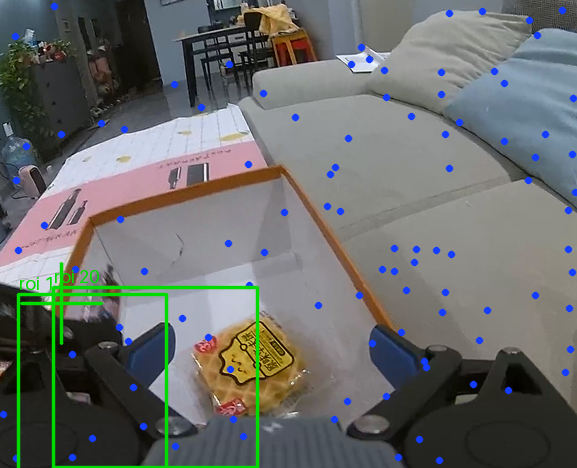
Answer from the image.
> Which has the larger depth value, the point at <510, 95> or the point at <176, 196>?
The point at <510, 95>.
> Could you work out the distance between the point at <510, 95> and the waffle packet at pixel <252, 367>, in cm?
~63.4 centimeters.
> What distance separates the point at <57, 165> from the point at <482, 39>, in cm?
~296.3 centimeters.
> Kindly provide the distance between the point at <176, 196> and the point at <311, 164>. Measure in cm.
~32.5 centimeters.
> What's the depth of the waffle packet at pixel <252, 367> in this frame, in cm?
~24.0 centimeters.
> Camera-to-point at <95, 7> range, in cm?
~389.0 centimeters.
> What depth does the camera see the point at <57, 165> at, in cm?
~233.4 centimeters.
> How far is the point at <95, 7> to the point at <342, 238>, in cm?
~596.5 centimeters.
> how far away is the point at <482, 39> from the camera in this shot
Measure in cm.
~67.0 centimeters.
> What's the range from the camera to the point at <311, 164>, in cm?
~59.3 centimeters.
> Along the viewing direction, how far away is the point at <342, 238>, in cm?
~41.0 centimeters.
